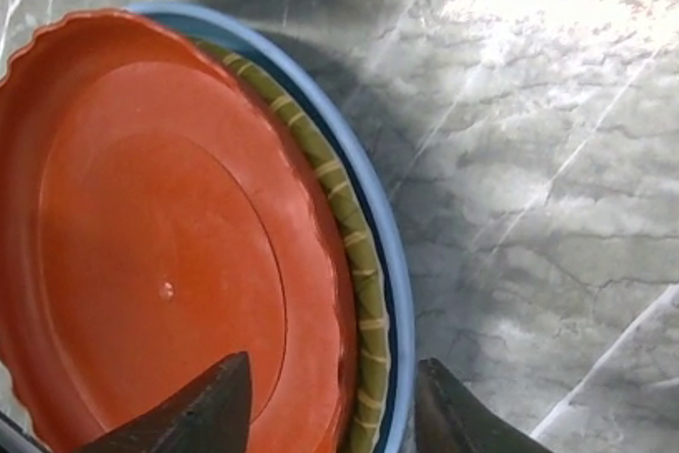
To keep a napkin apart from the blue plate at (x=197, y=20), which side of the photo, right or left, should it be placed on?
Right
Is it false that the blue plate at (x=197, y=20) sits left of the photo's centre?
No
